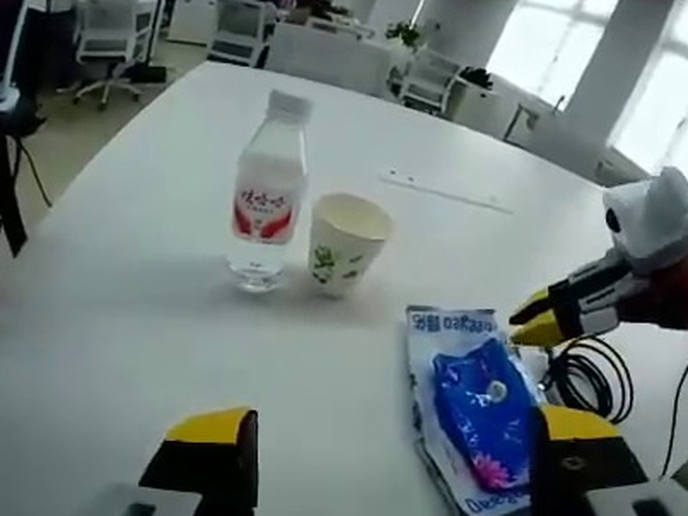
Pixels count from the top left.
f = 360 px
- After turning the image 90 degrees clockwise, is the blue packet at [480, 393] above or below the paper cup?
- Below
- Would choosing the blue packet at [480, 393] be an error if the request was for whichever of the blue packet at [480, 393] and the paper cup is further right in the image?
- No
